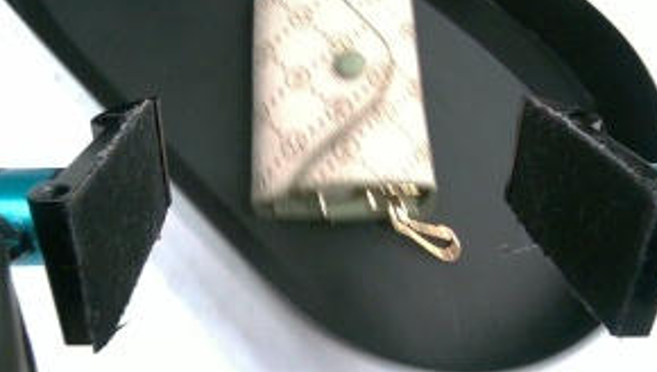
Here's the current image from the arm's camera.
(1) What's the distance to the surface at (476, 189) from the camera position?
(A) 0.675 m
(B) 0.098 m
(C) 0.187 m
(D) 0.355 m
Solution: C
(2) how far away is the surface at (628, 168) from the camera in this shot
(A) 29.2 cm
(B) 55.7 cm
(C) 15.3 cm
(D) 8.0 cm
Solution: D
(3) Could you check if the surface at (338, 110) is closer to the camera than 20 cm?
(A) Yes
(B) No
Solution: A
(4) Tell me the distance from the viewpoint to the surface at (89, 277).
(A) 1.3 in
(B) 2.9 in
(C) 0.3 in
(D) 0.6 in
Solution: B
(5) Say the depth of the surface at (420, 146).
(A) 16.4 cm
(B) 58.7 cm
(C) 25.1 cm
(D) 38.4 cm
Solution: A
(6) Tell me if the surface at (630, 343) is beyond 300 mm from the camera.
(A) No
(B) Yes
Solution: A
